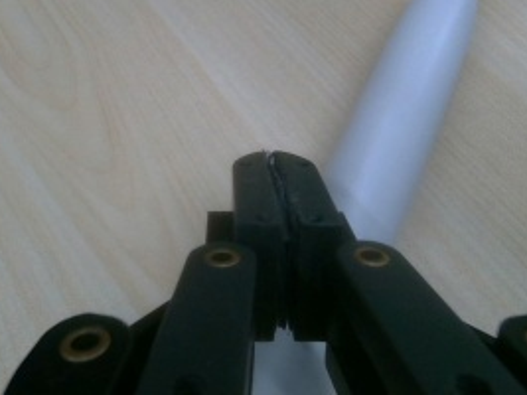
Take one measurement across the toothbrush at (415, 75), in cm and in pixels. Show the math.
True span ~ 2.6 cm
Edges: (378, 61), (452, 90)
Apparent span = sqrt((452 - 378)**2 + (90 - 61)**2) = 79 px
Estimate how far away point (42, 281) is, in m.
0.129
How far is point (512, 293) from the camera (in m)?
0.121
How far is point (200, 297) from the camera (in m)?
0.062
